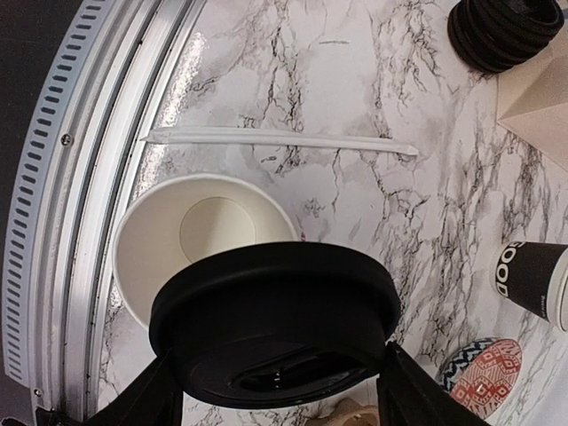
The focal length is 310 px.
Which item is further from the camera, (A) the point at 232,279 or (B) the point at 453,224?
(B) the point at 453,224

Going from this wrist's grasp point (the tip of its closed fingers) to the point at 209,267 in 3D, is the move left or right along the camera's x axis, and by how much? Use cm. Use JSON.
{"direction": "left", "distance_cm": 1.8}

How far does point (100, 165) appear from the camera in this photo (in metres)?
0.23

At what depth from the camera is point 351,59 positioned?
0.25m

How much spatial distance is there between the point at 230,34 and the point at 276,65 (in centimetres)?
5.0

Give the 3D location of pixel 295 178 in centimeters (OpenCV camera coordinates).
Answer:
(1.5, -2.6, 24.8)

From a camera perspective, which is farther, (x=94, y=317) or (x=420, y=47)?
(x=420, y=47)

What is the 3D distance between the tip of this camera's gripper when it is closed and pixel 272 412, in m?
0.22

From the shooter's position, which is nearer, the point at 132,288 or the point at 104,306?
the point at 132,288

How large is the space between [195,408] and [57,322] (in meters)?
0.16

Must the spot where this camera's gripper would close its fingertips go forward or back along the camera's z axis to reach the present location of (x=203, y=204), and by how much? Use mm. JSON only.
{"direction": "forward", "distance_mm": 145}

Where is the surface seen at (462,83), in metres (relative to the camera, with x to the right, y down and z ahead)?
(0.198, -0.135, 0.265)

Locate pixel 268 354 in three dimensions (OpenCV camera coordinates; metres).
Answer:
(-0.002, 0.038, 0.075)

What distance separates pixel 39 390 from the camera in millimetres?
227

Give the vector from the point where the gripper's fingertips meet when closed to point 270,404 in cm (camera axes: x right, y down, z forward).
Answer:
(-0.4, 2.5, 1.1)

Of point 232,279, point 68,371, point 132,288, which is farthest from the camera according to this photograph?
point 68,371

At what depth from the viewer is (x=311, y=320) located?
0.07 meters

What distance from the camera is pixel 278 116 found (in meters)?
0.24

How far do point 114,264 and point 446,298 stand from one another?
11.93 inches

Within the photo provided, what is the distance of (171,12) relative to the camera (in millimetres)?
224

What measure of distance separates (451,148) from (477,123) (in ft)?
0.17

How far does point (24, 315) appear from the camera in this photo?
223mm

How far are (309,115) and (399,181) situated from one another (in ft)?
0.33

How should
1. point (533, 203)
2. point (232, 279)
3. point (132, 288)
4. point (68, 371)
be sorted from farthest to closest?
point (533, 203)
point (68, 371)
point (132, 288)
point (232, 279)

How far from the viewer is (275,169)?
0.24 meters

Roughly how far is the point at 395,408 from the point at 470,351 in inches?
9.41

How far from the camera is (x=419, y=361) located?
0.28 m
